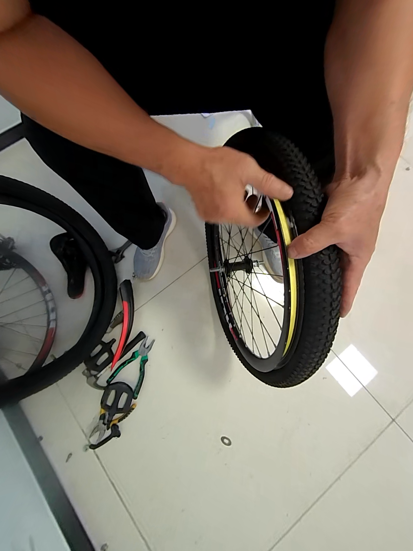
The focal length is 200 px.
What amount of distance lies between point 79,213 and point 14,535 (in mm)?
857

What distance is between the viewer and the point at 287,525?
570 mm

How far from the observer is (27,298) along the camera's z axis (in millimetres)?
657

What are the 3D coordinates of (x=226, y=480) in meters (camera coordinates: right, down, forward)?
(0.062, 0.625, 0.604)

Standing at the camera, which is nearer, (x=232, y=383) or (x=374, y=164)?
(x=374, y=164)

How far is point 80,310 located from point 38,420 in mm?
347

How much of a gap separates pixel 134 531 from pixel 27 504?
29.7 centimetres

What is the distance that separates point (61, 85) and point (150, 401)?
754 mm

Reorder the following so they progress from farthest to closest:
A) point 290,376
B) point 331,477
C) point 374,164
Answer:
point 331,477, point 290,376, point 374,164

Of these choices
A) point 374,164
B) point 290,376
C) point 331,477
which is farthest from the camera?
point 331,477

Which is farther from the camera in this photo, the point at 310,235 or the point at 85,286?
the point at 85,286

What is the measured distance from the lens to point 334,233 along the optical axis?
0.716ft

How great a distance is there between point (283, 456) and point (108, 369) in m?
0.619

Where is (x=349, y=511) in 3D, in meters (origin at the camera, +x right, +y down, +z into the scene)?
(0.798, 1.318, 1.109)

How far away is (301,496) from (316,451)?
123 mm

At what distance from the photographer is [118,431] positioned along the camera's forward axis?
62.8cm

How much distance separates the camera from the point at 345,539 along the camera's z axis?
1.037 m

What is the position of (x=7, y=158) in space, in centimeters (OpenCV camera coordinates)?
(-74.1, -43.4, 73.9)

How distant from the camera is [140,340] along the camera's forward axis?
0.688m

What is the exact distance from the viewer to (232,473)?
60.8 cm

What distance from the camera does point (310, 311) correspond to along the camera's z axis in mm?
263

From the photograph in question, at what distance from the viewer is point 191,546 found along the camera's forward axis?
0.563 m

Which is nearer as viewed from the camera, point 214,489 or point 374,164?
point 374,164
